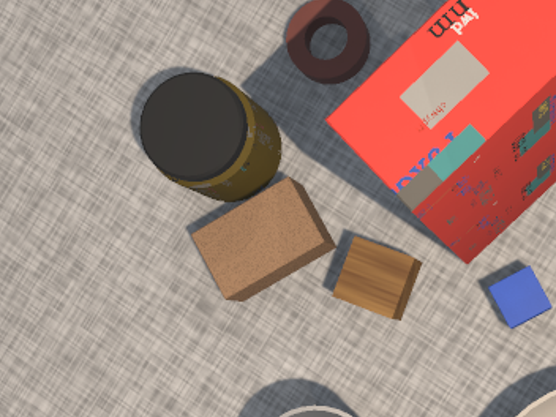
> Give the depth of the box near (262, 240) relative to the camera. Answer in cm.
75 cm, roughly.
> Give the depth of the spot at pixel (441, 362) relative to the camera. Answer in cm.
75 cm, roughly.
> Give the depth of the cube near (520, 297) relative to the camera. Answer in cm.
71 cm, roughly.
> Give the depth of the jar near (210, 136) relative to the camera. Answer in cm.
71 cm, roughly.
